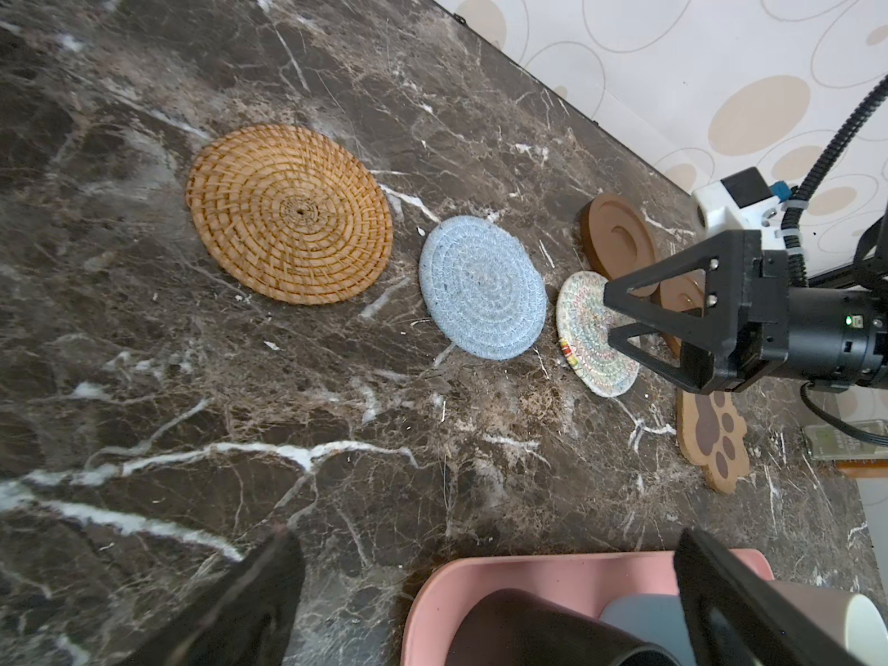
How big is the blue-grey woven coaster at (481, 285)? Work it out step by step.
Physical size: about 10.5 cm
Edges: (443, 222), (519, 354)
Size in the image = sqrt((519 - 443)^2 + (354 - 222)^2) = 152 px
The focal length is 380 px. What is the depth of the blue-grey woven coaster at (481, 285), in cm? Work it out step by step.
Depth = focal length * physical size / size in the image = 380 * 10.5 / 152 = 26.2 cm
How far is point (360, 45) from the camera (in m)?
0.281
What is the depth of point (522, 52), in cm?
41.1
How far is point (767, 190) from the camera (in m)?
0.269
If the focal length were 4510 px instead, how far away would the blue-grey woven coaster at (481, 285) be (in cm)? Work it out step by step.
Depth = focal length * physical size / size in the image = 4510 * 10.5 / 152 = 311.5 cm
